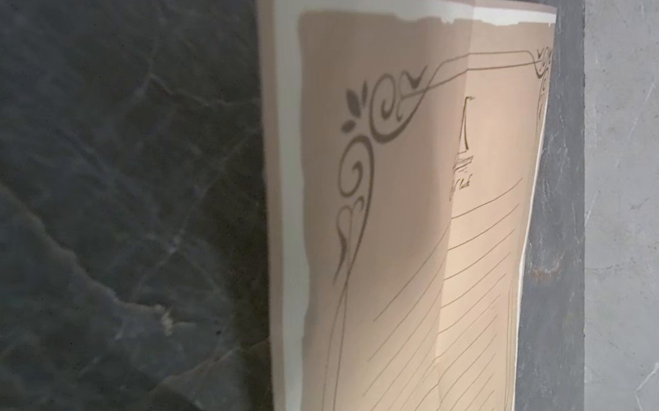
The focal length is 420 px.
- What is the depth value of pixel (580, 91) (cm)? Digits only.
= 26.3
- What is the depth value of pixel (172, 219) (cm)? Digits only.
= 8.1
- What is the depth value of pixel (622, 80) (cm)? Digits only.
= 28.0
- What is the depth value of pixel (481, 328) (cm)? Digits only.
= 19.5
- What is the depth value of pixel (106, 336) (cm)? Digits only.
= 7.6
